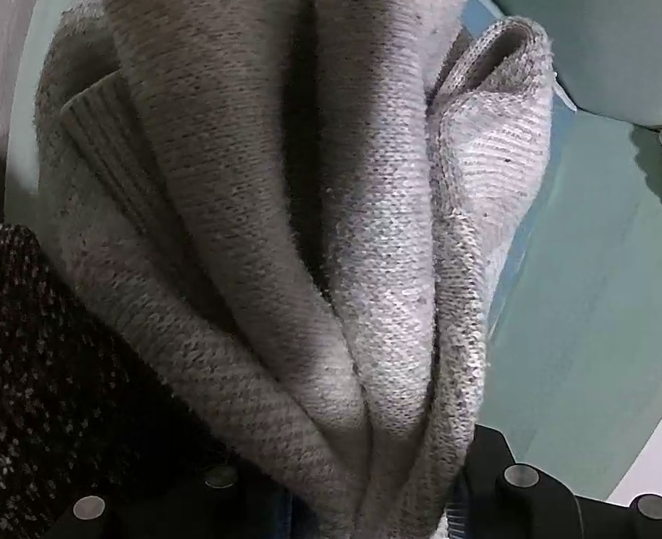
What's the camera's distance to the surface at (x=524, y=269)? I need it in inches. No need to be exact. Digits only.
25
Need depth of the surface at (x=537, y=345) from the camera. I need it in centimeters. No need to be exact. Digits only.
64
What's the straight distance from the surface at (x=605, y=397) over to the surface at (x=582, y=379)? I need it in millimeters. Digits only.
52
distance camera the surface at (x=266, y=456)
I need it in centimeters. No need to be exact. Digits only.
8
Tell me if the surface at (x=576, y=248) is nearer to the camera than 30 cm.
no
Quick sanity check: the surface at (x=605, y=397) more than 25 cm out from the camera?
yes
